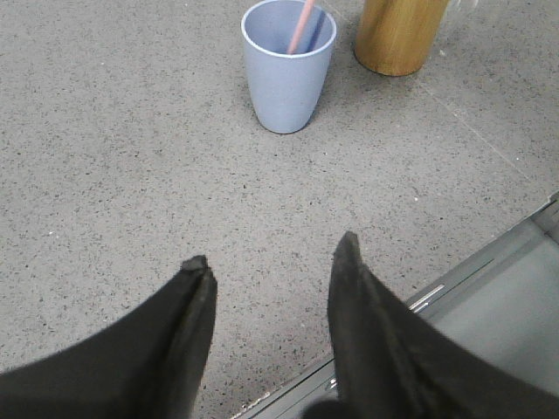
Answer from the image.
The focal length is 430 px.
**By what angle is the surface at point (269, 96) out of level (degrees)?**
~81°

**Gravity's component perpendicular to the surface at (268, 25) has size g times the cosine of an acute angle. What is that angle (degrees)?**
~86°

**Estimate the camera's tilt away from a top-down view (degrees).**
~32°

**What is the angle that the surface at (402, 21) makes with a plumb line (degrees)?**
~1°

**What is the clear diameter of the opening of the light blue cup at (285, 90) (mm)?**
~72 mm

